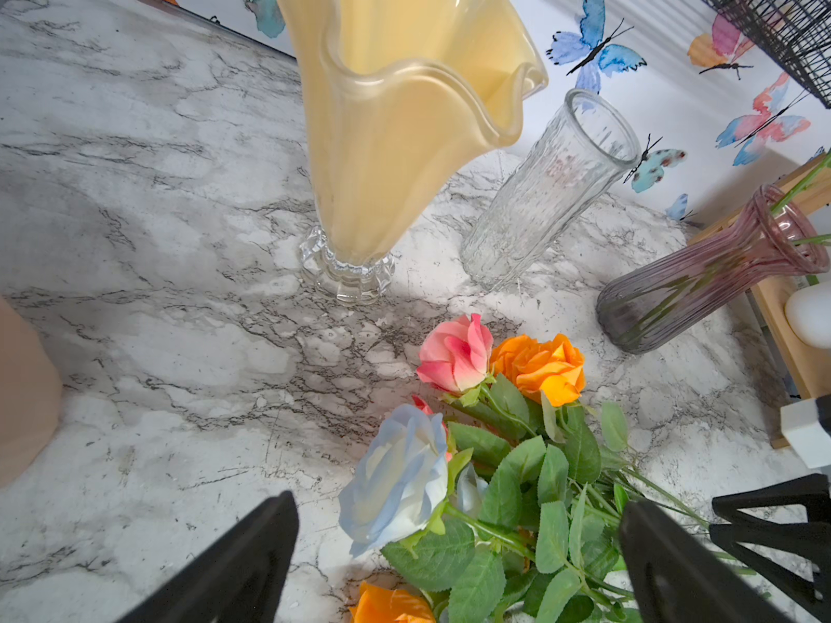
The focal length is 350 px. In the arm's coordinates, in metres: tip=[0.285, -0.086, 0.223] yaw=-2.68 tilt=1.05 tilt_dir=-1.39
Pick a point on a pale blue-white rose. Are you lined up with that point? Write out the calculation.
Pale blue-white rose: pixel (397, 474)
Going straight down, the gripper lands at: (366, 522)
Gap right in the image ≈ 0.012 m
Gap up in the image ≈ 0.021 m
Image right, in the arm's axes = (cos(yaw), sin(yaw)) = (cos(-2.68), sin(-2.68)) = (-0.895, -0.445)
Image up, in the arm's axes = (-sin(yaw), cos(yaw)) = (0.445, -0.895)
Move = gap right × image right + gap up × image up = 0.012 × (-0.895, -0.445) + 0.021 × (0.445, -0.895) = (-0.001, -0.024) m
New position = tip + move = (0.285, -0.086) + (-0.001, -0.024) = (0.284, -0.110) m
Distance to move = √((-0.001)² + (-0.024)²) = 0.024 m
Lined up (within 0.02 m)? 0.024 ≥ 0.02, so no
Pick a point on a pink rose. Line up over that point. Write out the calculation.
Pink rose: pixel (457, 353)
Going straight down, the gripper lands at: (366, 522)
Gap right in the image ≈ 0.057 m
Gap up in the image ≈ 0.103 m
Image right, in the arm's axes = (cos(yaw), sin(yaw)) = (cos(-2.68), sin(-2.68)) = (-0.895, -0.445)
Image up, in the arm's axes = (-sin(yaw), cos(yaw)) = (0.445, -0.895)
Move = gap right × image right + gap up × image up = 0.057 × (-0.895, -0.445) + 0.103 × (0.445, -0.895) = (-0.005, -0.118) m
New position = tip + move = (0.285, -0.086) + (-0.005, -0.118) = (0.280, -0.204) m
Distance to move = √((-0.005)² + (-0.118)²) = 0.118 m
Lined up to begin with (within 0.02 m)? 0.118 ≥ 0.02, so no
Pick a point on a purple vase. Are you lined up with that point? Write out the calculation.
Purple vase: pixel (709, 270)
Going straight down, the gripper lands at: (366, 522)
Gap right in the image ≈ 0.319 m
Gap up in the image ≈ 0.217 m
Image right, in the arm's axes = (cos(yaw), sin(yaw)) = (cos(-2.68), sin(-2.68)) = (-0.895, -0.445)
Image up, in the arm's axes = (-sin(yaw), cos(yaw)) = (0.445, -0.895)
Move = gap right × image right + gap up × image up = 0.319 × (-0.895, -0.445) + 0.217 × (0.445, -0.895) = (-0.189, -0.336) m
New position = tip + move = (0.285, -0.086) + (-0.189, -0.336) = (0.096, -0.422) m
Distance to move = √((-0.189)² + (-0.336)²) = 0.386 m
Lined up (within 0.02 m)? 0.386 ≥ 0.02, so no
